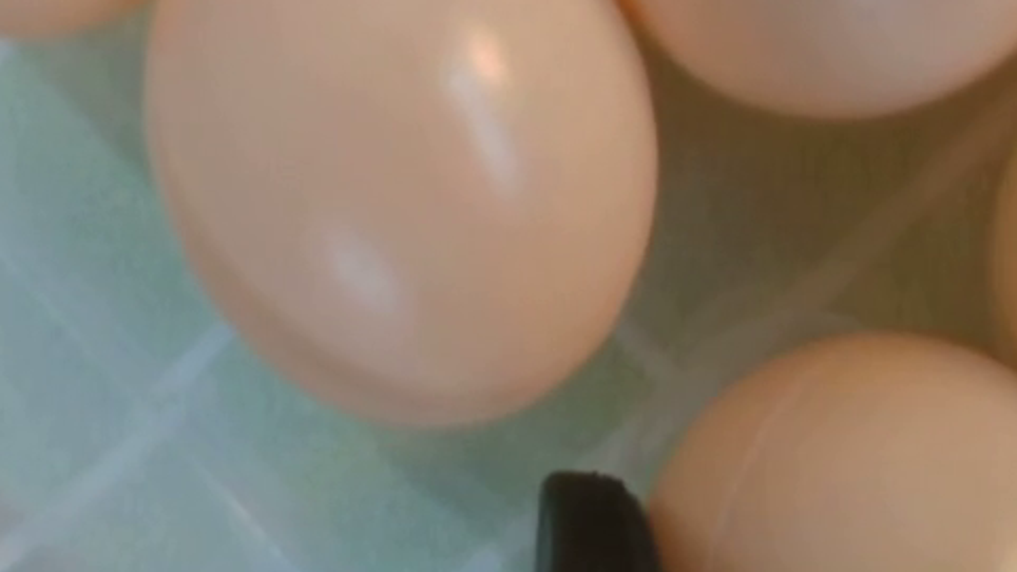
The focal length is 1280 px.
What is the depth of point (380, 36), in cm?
10.0
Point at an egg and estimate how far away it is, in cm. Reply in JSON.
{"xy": [406, 131], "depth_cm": 10.1}
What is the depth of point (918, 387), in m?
0.103
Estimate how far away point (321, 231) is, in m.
0.104
